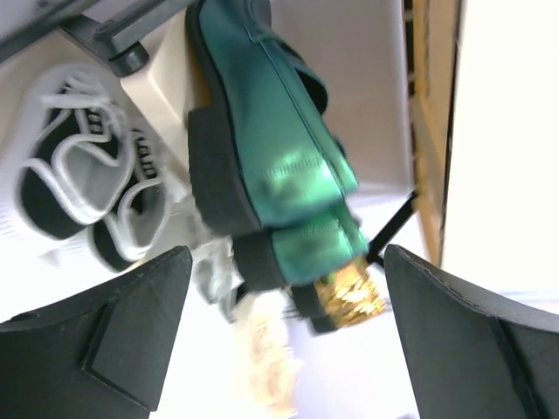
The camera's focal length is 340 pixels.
Trimming the picture from its right side, which would disappear sooner: the sole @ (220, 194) or the chunky white sneaker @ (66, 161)?
the sole
If the picture were rotated 90 degrees clockwise, would the chunky white sneaker appear below or above the sole?
above
